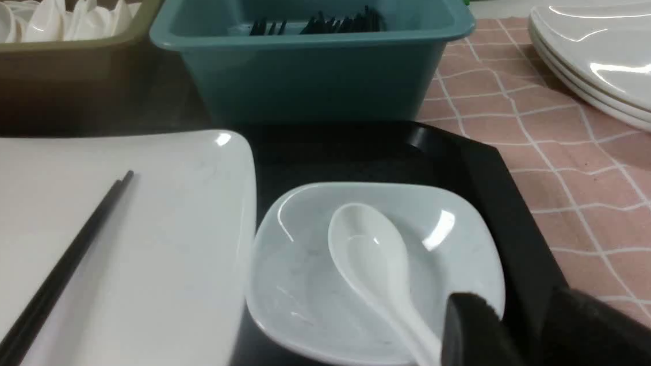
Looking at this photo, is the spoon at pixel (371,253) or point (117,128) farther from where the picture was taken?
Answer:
Point (117,128)
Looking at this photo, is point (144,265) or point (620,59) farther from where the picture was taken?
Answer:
Point (620,59)
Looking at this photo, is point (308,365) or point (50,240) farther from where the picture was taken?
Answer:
Point (50,240)
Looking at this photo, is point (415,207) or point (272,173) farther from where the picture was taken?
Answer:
Point (272,173)
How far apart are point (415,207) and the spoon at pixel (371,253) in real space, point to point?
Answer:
47 mm
